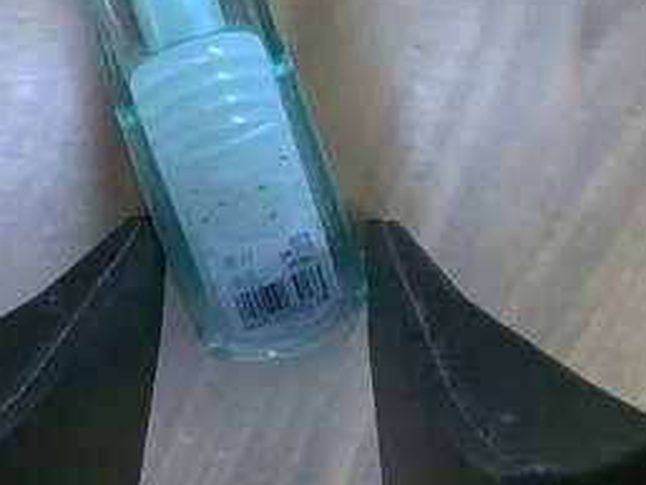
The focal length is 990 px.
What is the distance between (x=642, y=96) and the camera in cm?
15.0

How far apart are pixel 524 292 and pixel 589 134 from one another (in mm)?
29

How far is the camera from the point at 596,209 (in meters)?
0.158

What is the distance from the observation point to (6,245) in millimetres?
152

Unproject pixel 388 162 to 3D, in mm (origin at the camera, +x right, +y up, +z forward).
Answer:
(10, 13, 151)

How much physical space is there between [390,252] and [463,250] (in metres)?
0.035

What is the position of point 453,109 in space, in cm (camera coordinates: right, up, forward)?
(2.0, 2.0, 14.8)

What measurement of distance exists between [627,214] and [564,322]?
2.1 centimetres

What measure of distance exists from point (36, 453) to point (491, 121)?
9.1 cm

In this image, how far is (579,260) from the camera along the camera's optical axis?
162 mm

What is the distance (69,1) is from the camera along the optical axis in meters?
0.136

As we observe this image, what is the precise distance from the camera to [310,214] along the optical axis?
5.22 inches

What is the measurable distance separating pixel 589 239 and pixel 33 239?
88 mm

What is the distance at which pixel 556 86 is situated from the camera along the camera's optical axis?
0.148 metres

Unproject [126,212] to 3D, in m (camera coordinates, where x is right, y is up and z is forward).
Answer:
(-0.030, 0.005, 0.152)

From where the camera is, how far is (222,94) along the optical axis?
0.408ft

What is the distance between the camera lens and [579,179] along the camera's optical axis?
0.510 ft
